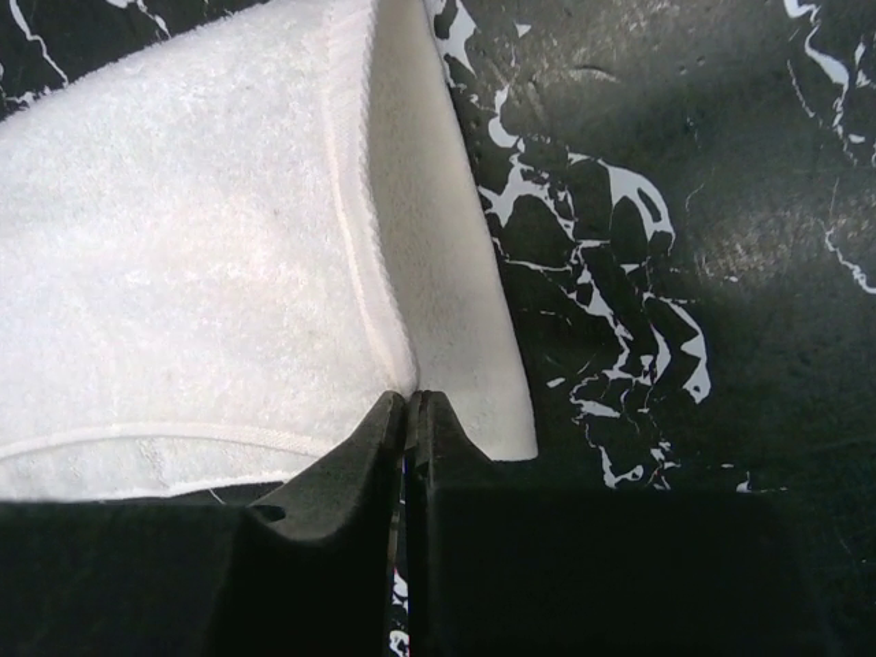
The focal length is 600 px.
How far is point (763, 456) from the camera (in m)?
0.188
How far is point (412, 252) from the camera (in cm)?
18.7
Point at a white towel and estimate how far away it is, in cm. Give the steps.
Pixel: (136, 334)
Endpoints: (152, 49), (198, 488)
Apparent span = √((198 − 152)² + (488 − 49)²) = 441 px
Physical span ≈ 18.3 cm
Distance from the camera = focal length × physical span ÷ apparent span = 600 × 18.3 ÷ 441 = 24.9 cm
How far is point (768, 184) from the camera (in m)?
0.160
